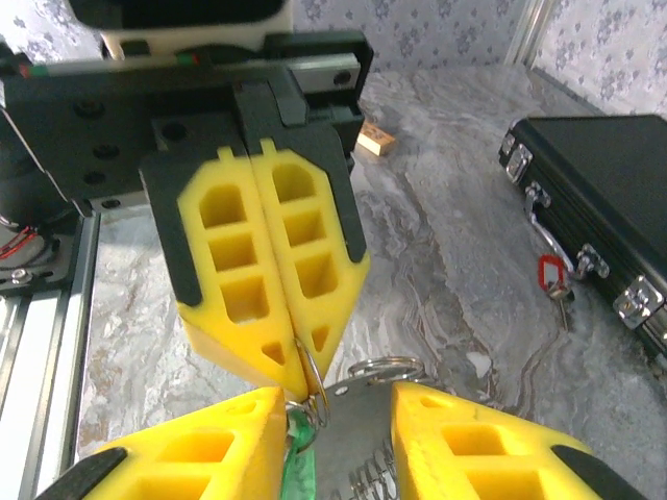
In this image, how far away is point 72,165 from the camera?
11.2cm

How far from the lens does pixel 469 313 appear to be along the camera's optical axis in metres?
0.355

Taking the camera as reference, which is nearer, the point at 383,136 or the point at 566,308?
the point at 566,308

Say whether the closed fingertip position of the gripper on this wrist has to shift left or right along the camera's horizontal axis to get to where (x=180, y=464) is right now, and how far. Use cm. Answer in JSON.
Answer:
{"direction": "left", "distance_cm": 2.4}

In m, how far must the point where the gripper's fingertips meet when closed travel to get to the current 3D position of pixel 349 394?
0.018

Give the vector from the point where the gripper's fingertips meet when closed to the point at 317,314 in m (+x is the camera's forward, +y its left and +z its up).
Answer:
(0.010, 0.006, 0.019)

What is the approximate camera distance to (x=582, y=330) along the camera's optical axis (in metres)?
0.349

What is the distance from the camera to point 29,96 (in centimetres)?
9.2

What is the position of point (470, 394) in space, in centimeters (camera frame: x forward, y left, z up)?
(30.3, -10.2, -10.8)

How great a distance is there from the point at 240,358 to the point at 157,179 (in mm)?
47

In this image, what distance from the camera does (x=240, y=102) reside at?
107 millimetres

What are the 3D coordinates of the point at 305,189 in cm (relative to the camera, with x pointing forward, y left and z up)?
(11.1, 0.8, 1.7)

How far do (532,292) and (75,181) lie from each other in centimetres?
37.0

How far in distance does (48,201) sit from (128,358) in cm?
17.1

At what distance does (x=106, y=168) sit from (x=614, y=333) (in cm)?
39.8

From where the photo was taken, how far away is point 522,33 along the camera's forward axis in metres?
0.758

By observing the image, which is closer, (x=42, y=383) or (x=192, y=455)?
(x=192, y=455)

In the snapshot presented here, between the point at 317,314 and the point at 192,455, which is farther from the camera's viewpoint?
the point at 317,314

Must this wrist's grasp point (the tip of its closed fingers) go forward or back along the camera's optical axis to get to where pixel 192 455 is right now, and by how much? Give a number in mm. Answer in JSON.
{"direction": "back", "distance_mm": 21}

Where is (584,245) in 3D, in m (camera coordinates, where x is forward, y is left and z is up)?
(0.372, -0.229, 0.005)

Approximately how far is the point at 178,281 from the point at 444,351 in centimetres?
27.5

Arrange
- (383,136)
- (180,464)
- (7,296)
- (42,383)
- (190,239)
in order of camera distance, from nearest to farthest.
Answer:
(180,464) → (190,239) → (42,383) → (7,296) → (383,136)

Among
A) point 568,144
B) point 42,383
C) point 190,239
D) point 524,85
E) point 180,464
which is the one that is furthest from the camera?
point 524,85

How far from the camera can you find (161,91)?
0.331 feet

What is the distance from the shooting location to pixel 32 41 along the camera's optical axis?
551 millimetres

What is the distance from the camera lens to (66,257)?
360mm

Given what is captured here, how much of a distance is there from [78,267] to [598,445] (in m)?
0.442
